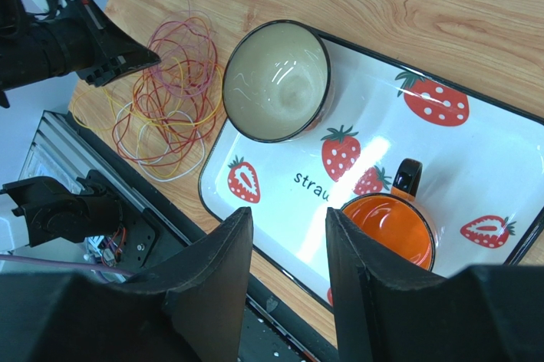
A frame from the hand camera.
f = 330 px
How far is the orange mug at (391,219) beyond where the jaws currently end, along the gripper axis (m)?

0.070 metres

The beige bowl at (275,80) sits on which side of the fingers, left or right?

left

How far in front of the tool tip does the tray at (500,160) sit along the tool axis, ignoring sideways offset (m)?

0.124 metres

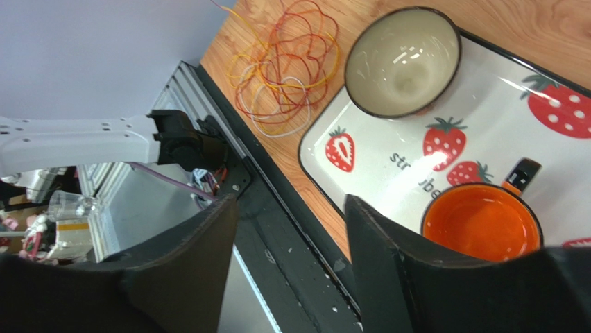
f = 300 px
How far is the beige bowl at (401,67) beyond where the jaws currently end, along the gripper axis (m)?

0.257 metres

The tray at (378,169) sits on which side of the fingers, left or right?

right

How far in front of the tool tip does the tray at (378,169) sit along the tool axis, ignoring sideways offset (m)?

0.167 metres

